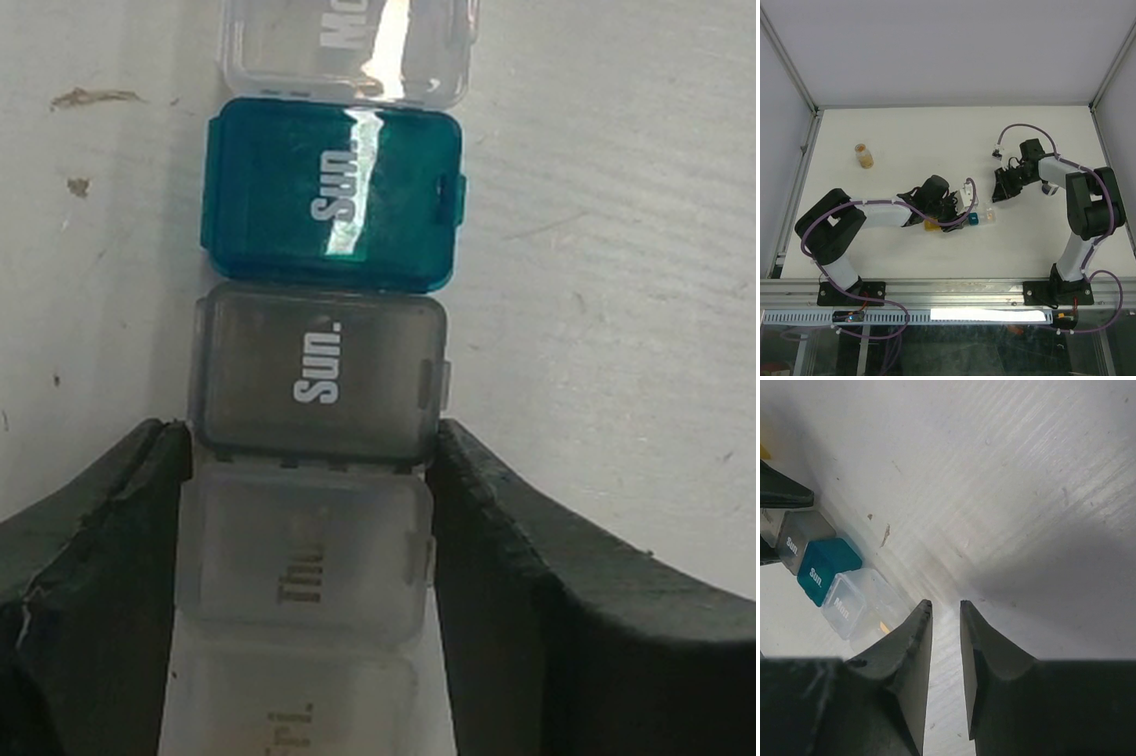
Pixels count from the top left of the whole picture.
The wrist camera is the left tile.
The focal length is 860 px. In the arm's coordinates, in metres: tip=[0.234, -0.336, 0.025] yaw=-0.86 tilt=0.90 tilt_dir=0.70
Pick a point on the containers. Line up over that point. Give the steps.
Containers: pixel (334, 195)
Where the gripper would land: (306, 441)
Offset right in the picture ≈ 0.005 m
Offset up in the picture ≈ 0.039 m
Picture right, in the arm's axes = (cos(yaw), sin(yaw)) = (cos(-0.86), sin(-0.86)) = (0.652, -0.758)
Picture up, in the arm's axes = (-sin(yaw), cos(yaw)) = (0.758, 0.652)
Move = offset right · picture right + offset up · picture up = 0.005 · (0.652, -0.758) + 0.039 · (0.758, 0.652) = (0.033, 0.022) m
Goal = tip + move = (0.234, -0.336) + (0.033, 0.022) = (0.267, -0.314) m
Distance to move = √(0.033² + 0.022²) = 0.040 m
Lined up before moving (within 0.02 m)? 0.040 ≥ 0.02, so no
